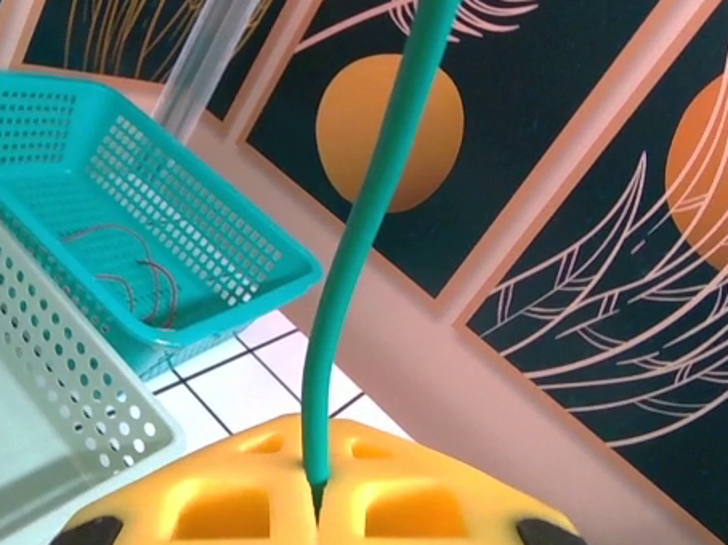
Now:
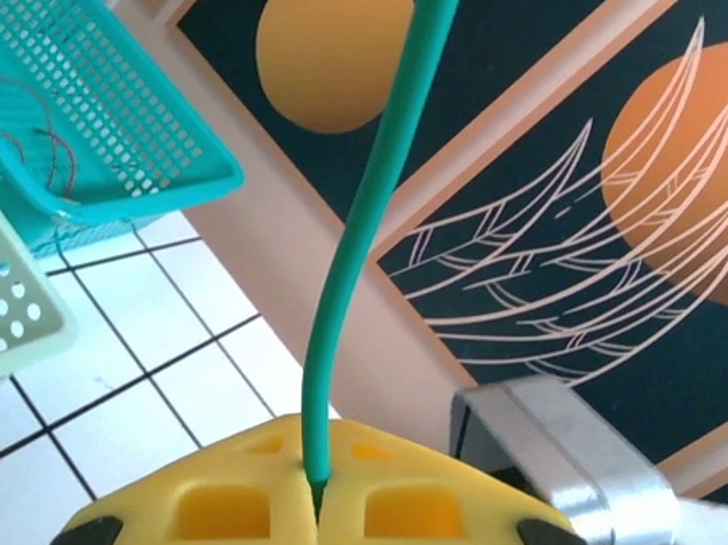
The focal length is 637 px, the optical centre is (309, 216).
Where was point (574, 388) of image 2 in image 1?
[694, 423]
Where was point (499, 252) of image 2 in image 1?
[583, 296]
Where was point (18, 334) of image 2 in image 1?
[140, 449]
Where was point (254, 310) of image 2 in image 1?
[357, 389]
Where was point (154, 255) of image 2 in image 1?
[256, 354]
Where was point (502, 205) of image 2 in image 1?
[576, 250]
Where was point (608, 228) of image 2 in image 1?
[689, 254]
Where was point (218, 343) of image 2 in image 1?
hidden
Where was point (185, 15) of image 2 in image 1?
[251, 130]
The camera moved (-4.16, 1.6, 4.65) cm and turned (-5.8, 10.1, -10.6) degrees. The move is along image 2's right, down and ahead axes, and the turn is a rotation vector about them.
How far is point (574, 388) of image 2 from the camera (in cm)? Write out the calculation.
Match in image 1: (694, 423)
Lens distortion: small
Corrected for the turn = (694, 423) rotated by (5.8, -10.1, 10.6) degrees = (513, 391)
Shift in x = 513 - 574 = -61 px
Pixels from centre = 513 - 309 = 204 px
Depth = (focal length · move right - pixels from centre · move ahead) / shift = (637 · (-4.16) - 204 · 4.65) / (-61) = (-2649.92 - 948.6) / (-61) = -3598.52 / (-61) = 59.0 cm
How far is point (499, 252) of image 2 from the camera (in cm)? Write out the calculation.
Match in image 1: (583, 296)
Lens distortion: small
Corrected for the turn = (583, 296) rotated by (5.8, -10.1, 10.6) degrees = (445, 265)
Shift in x = 445 - 499 = -54 px
Pixels from centre = 445 - 309 = 136 px
Depth = (focal length · move right - pixels from centre · move ahead) / shift = (637 · (-4.16) - 136 · 4.65) / (-54) = (-2649.92 - 632.4) / (-54) = -3282.32 / (-54) = 60.8 cm
